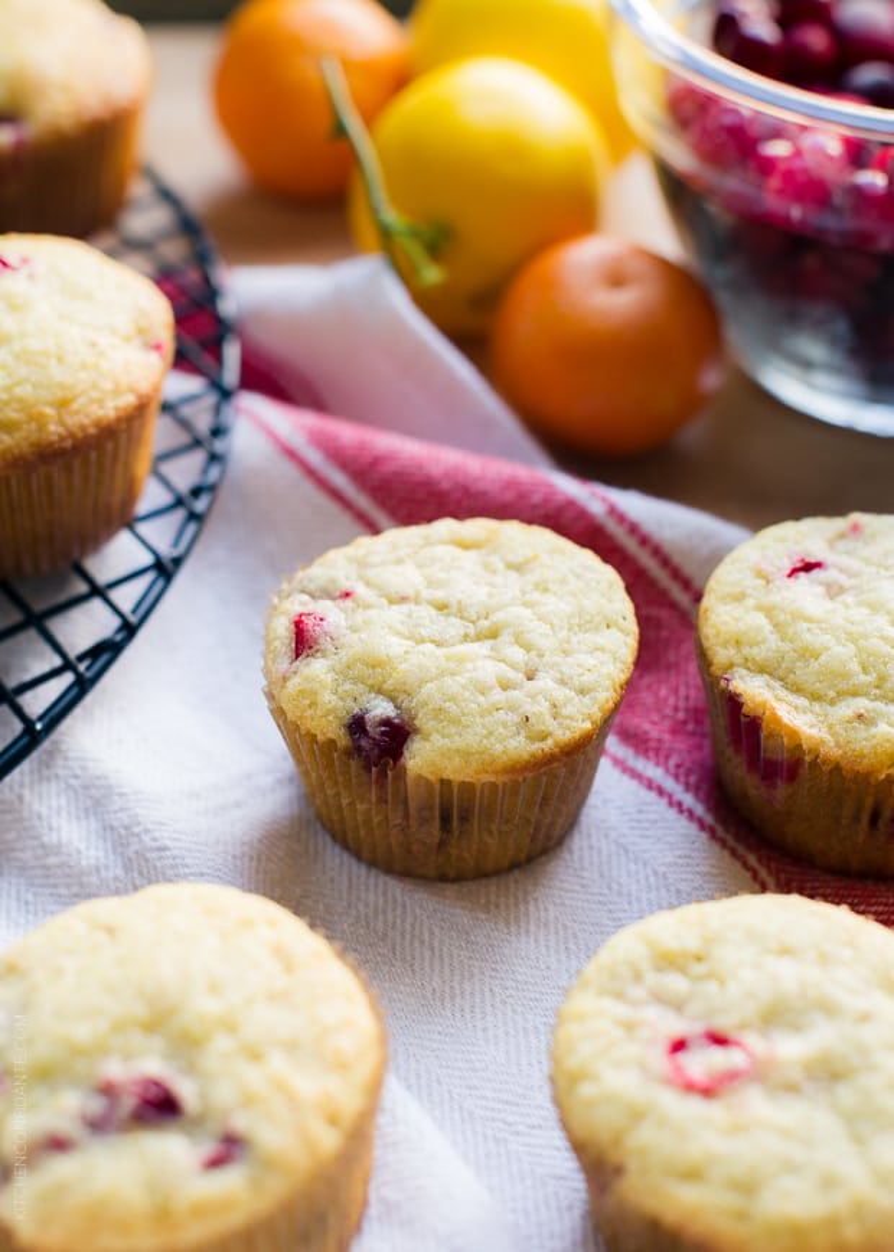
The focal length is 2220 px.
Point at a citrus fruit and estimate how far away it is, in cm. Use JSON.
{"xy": [482, 179], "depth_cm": 53.2}
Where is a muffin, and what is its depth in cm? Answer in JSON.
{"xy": [449, 691], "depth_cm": 41.5}
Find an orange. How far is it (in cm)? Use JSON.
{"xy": [604, 346], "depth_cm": 50.3}
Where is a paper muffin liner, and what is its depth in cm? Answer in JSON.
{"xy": [441, 808], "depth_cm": 41.6}
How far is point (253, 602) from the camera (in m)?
0.485
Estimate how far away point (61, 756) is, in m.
0.443
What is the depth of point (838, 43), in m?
0.529
